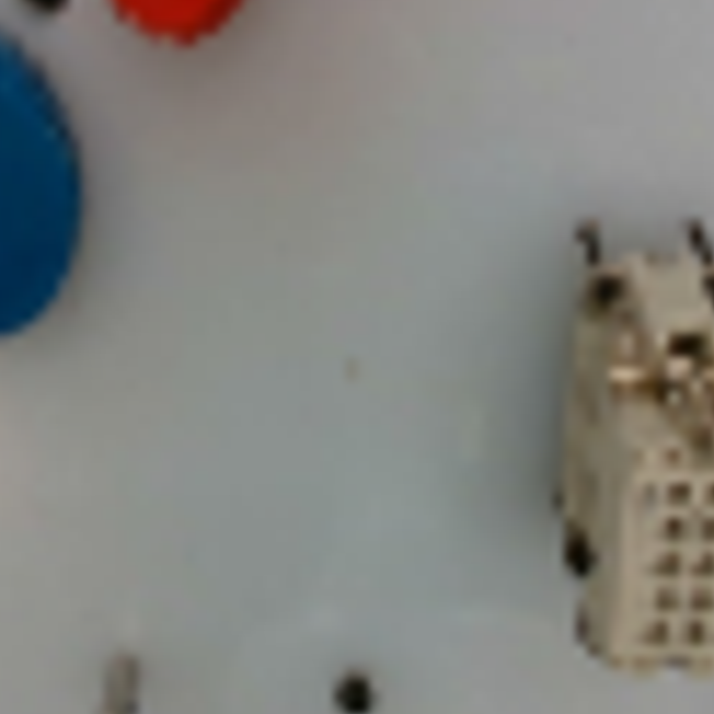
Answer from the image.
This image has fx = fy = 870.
distance camera point (x=650, y=63) -> Roughly 10.7 inches.
how far between point (x=63, y=190) and point (x=662, y=97) -> Roughly 8.5 inches.
How much distance separates the camera from point (x=477, y=408)? -> Roughly 12.7 inches.
How far is point (x=385, y=547) from me, looking through this camera? -> Roughly 13.7 inches.
